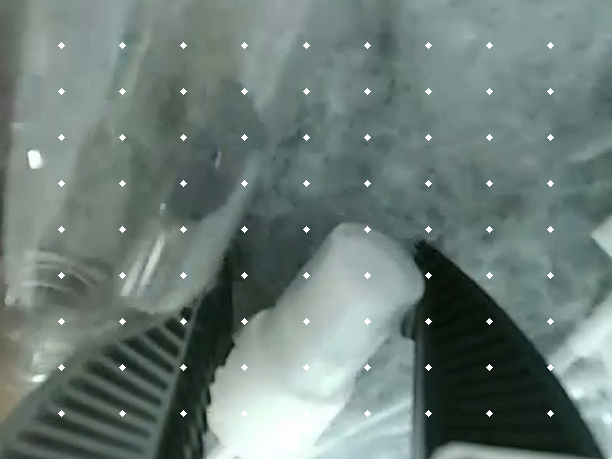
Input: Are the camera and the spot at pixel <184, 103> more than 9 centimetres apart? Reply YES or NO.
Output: YES
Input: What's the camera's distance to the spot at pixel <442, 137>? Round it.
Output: About 11 centimetres
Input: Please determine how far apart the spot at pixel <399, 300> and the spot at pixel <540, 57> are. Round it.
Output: About 6 centimetres
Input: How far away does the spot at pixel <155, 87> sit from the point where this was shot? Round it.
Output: About 12 centimetres
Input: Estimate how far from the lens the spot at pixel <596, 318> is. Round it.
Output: About 14 centimetres
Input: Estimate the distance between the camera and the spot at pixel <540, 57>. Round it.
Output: About 11 centimetres
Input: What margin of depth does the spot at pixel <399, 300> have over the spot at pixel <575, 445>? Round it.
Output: About 3 centimetres
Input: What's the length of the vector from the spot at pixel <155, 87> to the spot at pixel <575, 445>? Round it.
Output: About 10 centimetres
